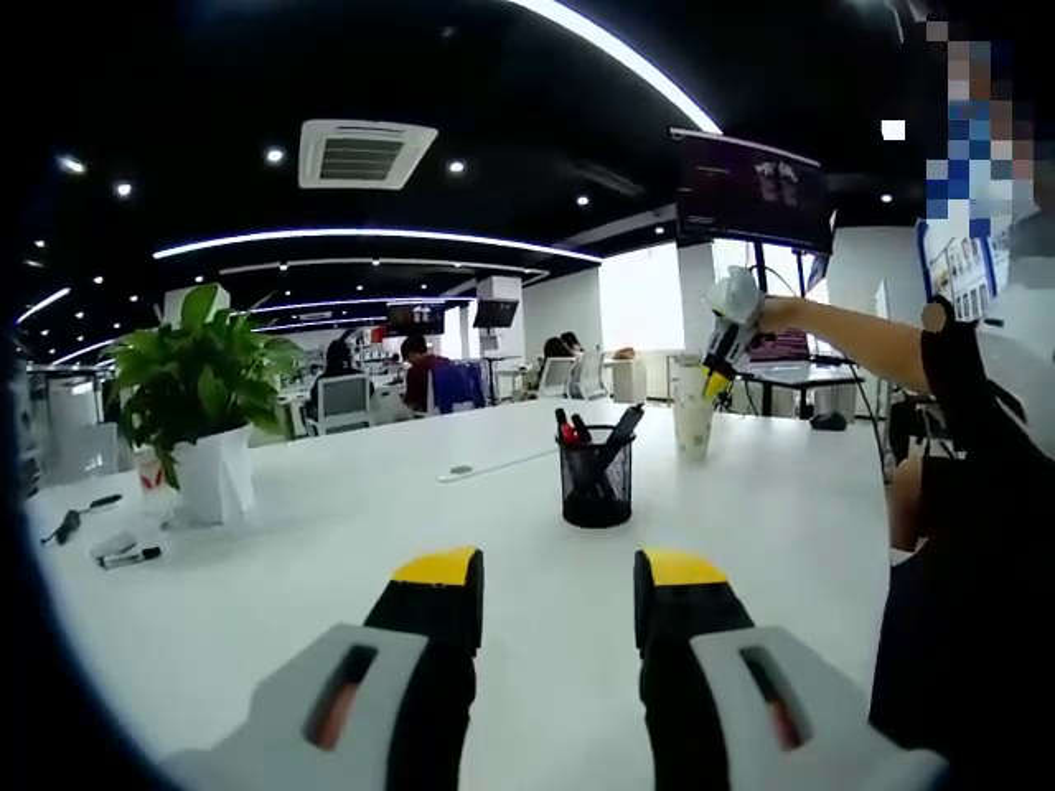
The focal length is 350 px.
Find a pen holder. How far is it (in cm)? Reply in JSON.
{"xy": [595, 468], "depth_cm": 34.7}
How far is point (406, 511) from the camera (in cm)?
41.0
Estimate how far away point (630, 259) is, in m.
5.107
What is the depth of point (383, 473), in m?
0.560
